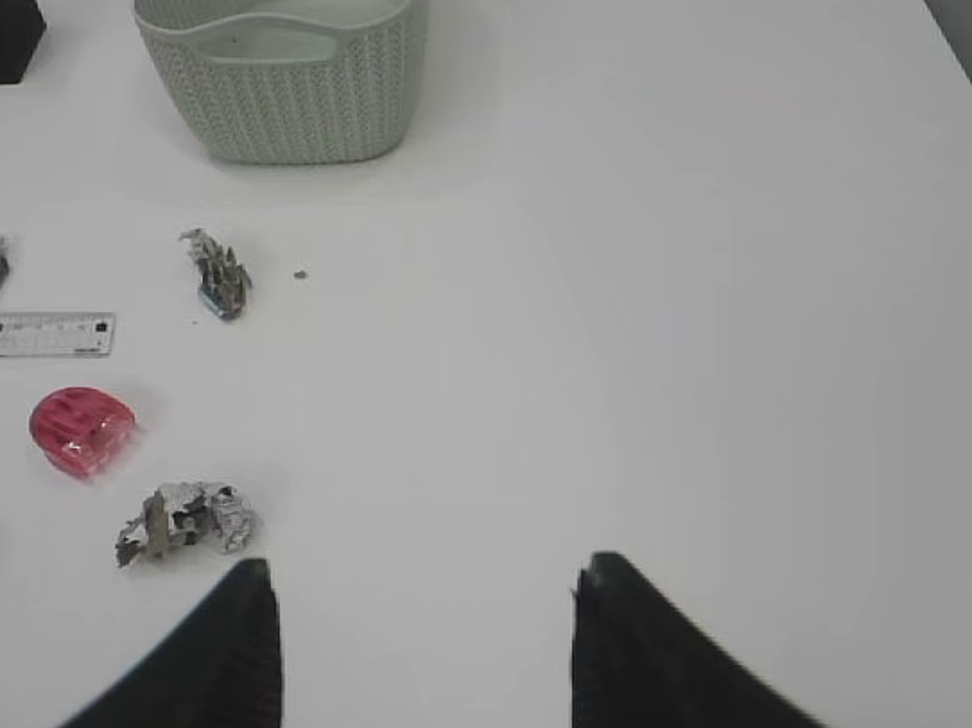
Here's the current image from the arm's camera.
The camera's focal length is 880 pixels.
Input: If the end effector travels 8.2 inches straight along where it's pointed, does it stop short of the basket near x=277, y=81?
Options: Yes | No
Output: Yes
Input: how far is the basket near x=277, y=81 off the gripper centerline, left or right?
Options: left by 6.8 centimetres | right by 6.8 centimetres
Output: left by 6.8 centimetres
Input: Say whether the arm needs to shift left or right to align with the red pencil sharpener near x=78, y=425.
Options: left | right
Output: left
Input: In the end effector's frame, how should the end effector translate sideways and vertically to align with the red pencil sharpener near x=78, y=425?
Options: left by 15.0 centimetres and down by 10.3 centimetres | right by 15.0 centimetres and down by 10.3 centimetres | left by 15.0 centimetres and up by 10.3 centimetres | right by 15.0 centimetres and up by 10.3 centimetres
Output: left by 15.0 centimetres and down by 10.3 centimetres
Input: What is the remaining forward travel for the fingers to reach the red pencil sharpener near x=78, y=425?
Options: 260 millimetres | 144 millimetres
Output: 260 millimetres
